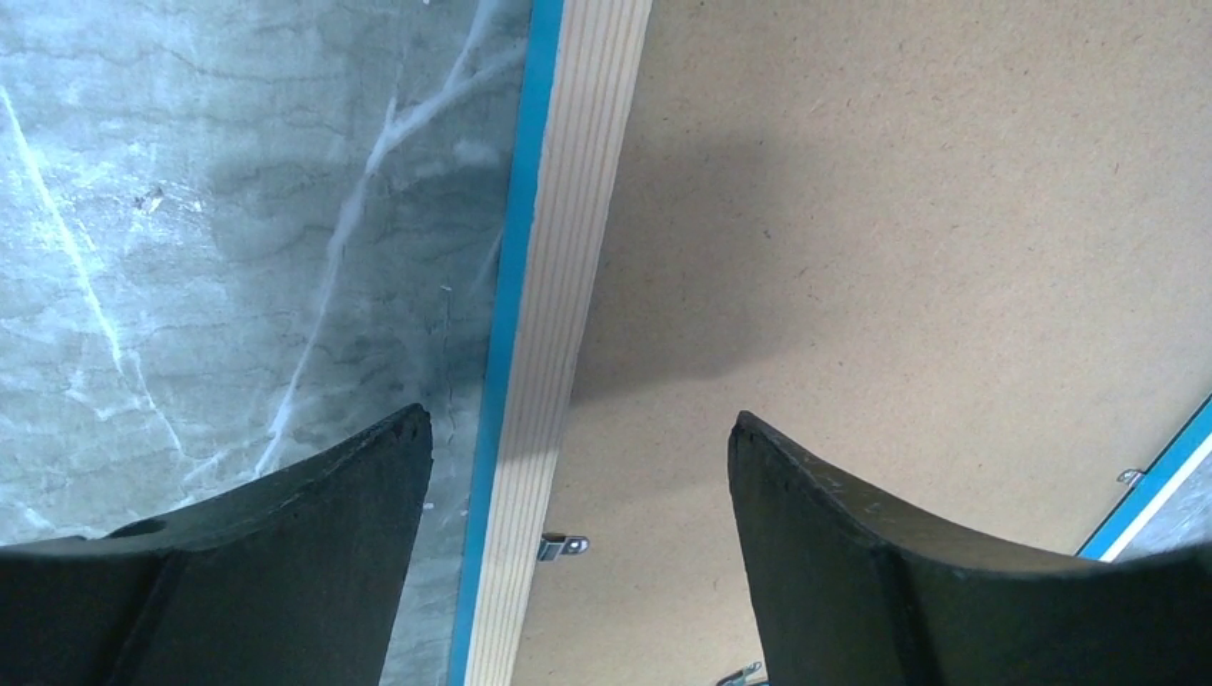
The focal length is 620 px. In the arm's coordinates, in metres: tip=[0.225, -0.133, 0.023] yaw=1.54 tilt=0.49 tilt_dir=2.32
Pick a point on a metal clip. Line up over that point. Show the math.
Metal clip: at (558, 543)
Going straight down, the gripper lands at: (563, 390)
Offset right in the image: about -0.003 m
Offset up in the image: about -0.060 m
Image right, in the arm's axes = (cos(yaw), sin(yaw)) = (cos(1.54), sin(1.54)) = (0.031, 1.000)
Image up, in the arm's axes = (-sin(yaw), cos(yaw)) = (-1.000, 0.031)
Move = offset right * image right + offset up * image up = -0.003 * (0.031, 1.000) + (-0.060) * (-1.000, 0.031) = (0.060, -0.005) m
Goal = tip + move = (0.225, -0.133) + (0.060, -0.005) = (0.285, -0.138) m
Distance to move = sqrt(0.060^2 + (-0.005)^2) = 0.060 m
Lined up to begin with (within 0.02 m)? 0.060 >= 0.02, so no
